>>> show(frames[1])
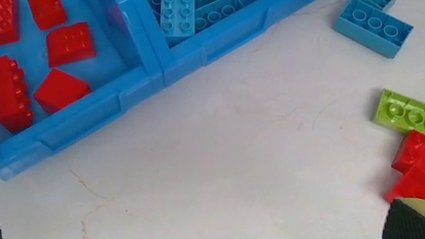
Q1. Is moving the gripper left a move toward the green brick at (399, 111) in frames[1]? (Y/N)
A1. N

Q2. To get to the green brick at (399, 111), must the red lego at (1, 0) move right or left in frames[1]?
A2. Right

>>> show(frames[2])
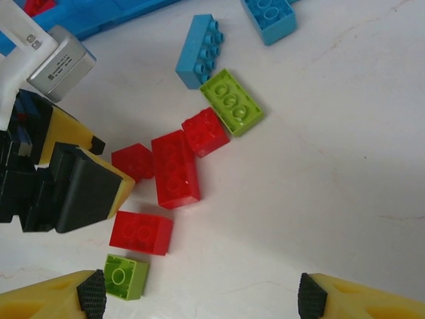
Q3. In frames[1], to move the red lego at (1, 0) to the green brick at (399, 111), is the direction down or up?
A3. Down

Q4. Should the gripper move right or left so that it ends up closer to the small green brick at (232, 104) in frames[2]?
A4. Right

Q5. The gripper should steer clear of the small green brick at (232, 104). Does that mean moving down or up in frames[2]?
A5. Down

